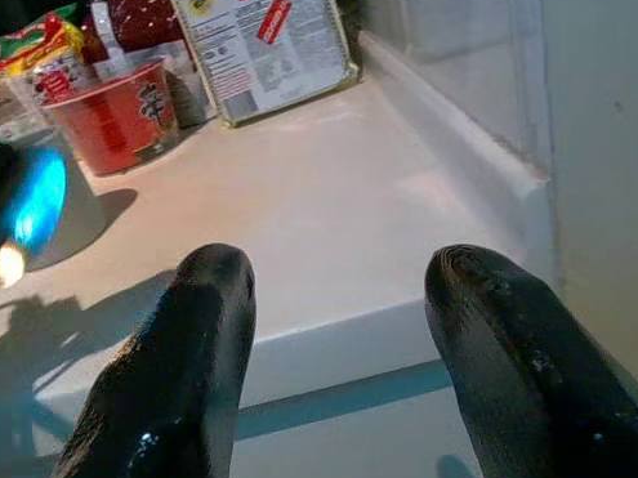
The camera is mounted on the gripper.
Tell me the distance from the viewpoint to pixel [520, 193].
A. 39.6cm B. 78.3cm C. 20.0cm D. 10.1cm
C. 20.0cm
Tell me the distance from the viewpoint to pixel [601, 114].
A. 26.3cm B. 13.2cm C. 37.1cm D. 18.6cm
D. 18.6cm
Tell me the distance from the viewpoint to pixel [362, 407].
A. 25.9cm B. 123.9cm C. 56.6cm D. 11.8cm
A. 25.9cm
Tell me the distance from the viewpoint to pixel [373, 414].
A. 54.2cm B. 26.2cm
B. 26.2cm
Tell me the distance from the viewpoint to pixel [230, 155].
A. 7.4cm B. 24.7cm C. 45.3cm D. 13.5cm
C. 45.3cm
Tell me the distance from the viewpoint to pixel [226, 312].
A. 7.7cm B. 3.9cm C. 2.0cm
A. 7.7cm
